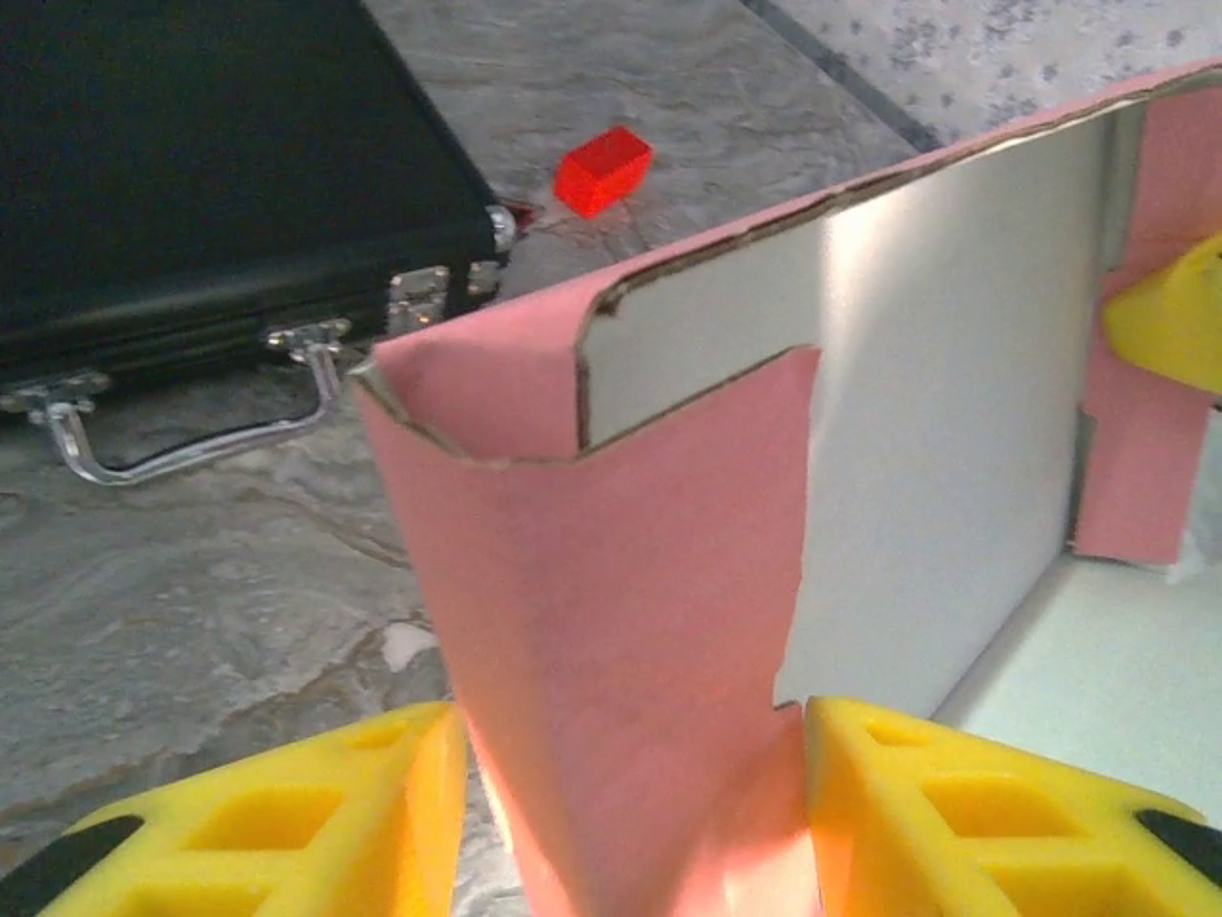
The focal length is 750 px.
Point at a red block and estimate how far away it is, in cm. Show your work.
Location: (600, 172)
Endpoints: (557, 198), (646, 144)
Apparent size = √((646 - 557)² + (198 - 144)²) = 104 px
Physical size ≈ 6.7 cm
Depth = focal length · physical size / apparent size = 750 · 6.7 / 104 = 48.3 cm
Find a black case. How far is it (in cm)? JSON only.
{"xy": [231, 172], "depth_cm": 31.3}
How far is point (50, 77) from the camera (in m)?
0.31
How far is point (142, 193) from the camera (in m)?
0.29
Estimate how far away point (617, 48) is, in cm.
58.3
